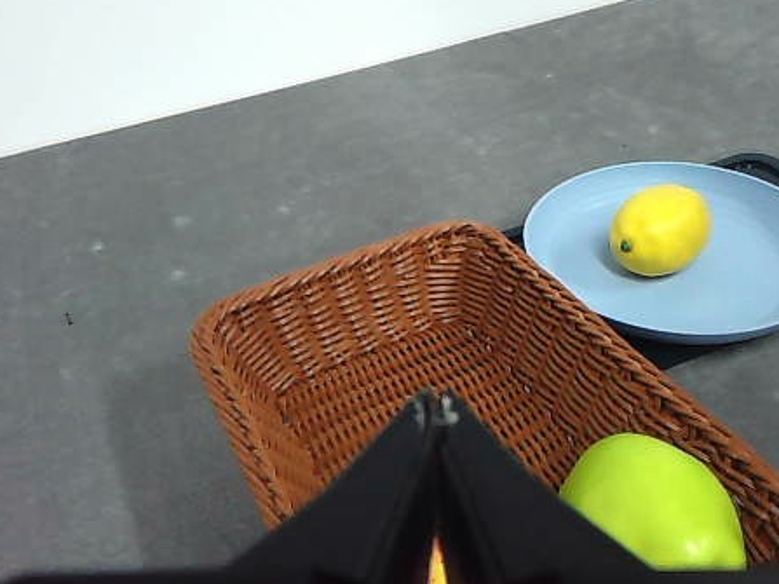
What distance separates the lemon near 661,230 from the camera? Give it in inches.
Looks like 19.7 inches.
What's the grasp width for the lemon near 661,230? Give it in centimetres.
Maybe 6.3 centimetres.
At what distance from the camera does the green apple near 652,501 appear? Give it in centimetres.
30.4 centimetres, roughly.
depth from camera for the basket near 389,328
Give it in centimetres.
Close to 49.3 centimetres.
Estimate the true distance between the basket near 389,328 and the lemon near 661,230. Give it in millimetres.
Close to 182 millimetres.
